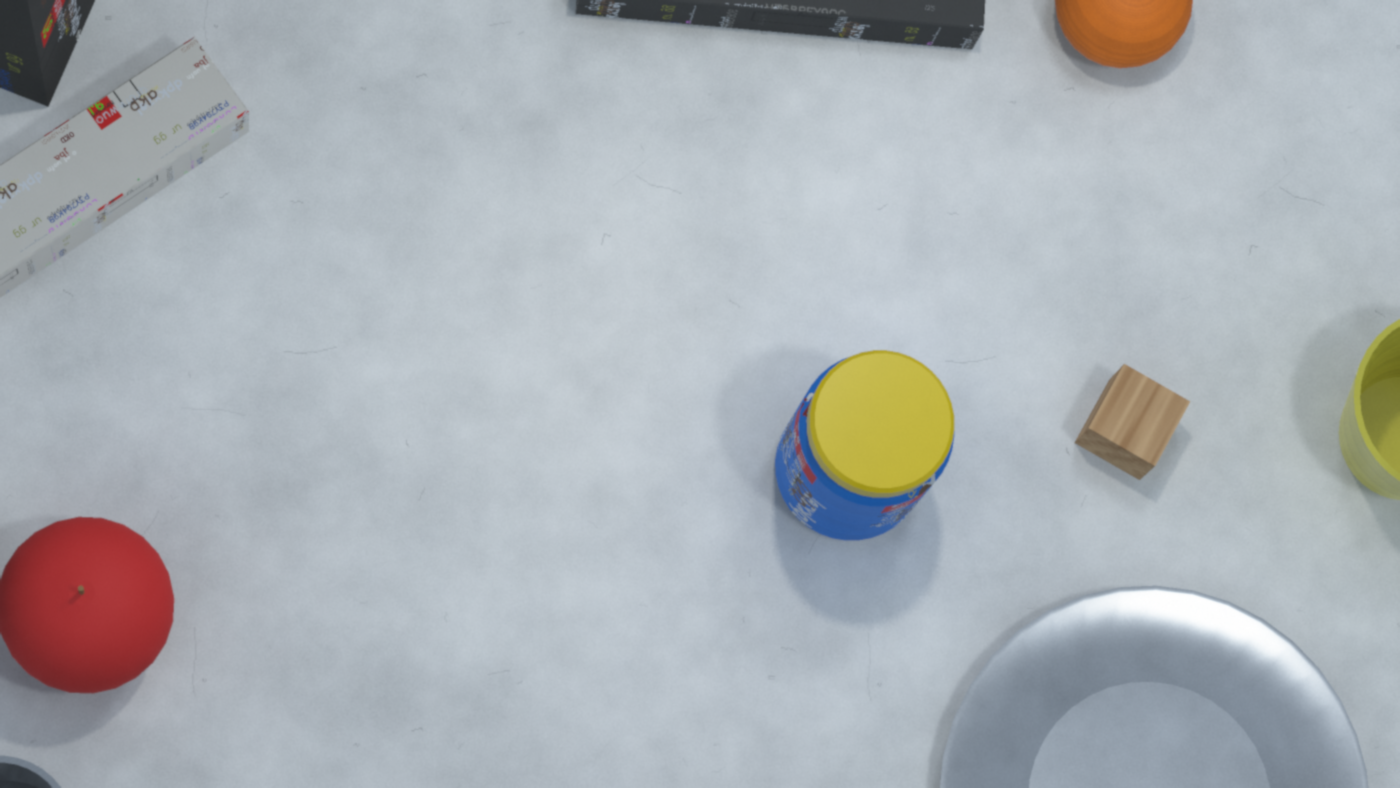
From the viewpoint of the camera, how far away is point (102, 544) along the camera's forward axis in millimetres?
1815

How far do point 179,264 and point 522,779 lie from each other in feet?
0.950

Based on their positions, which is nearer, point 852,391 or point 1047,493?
point 852,391

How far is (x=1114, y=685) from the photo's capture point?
1.913 meters

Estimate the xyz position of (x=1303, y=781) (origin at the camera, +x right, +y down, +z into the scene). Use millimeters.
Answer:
(281, 181, 1907)

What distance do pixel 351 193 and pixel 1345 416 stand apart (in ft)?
1.571

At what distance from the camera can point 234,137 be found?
1921 mm

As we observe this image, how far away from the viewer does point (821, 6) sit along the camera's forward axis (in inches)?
76.18

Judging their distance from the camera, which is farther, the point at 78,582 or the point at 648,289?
the point at 648,289

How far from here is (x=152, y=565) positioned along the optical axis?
5.990 ft

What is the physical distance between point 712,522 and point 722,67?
0.222 m

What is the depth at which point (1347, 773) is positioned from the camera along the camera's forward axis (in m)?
1.904

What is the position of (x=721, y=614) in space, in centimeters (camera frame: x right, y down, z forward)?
(1.0, 10.3, 190.5)

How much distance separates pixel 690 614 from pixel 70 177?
350 mm

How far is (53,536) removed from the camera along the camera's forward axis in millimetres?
1819

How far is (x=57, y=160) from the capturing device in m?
1.880

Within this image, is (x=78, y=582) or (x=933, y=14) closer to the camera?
(x=78, y=582)

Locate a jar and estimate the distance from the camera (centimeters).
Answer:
[865,445], 181.1 centimeters
